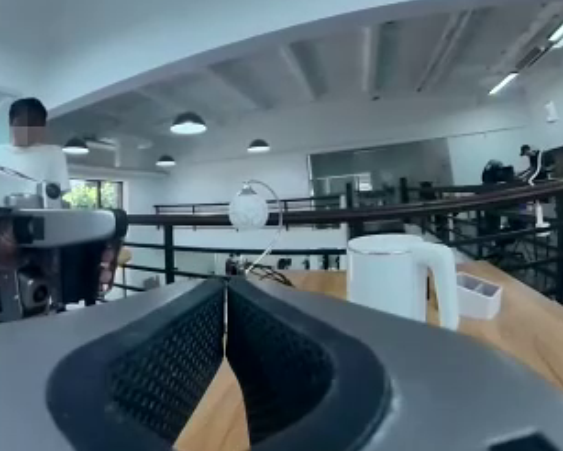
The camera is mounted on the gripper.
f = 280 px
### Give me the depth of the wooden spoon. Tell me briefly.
I don't see the wooden spoon anywhere in the frame.

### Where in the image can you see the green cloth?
The camera can't see the green cloth from here.

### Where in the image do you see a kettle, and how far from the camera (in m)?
<400, 279>, 0.46 m

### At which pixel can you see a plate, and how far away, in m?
I can't spot any plate.

